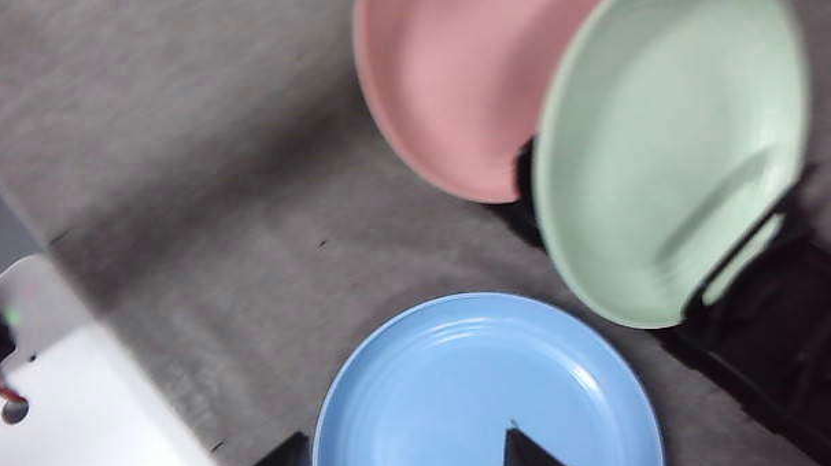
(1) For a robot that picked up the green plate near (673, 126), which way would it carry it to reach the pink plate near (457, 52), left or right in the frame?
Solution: left
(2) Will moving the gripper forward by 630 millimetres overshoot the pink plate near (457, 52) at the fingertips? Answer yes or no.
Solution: yes
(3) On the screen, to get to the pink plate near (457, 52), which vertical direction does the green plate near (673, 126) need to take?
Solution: up
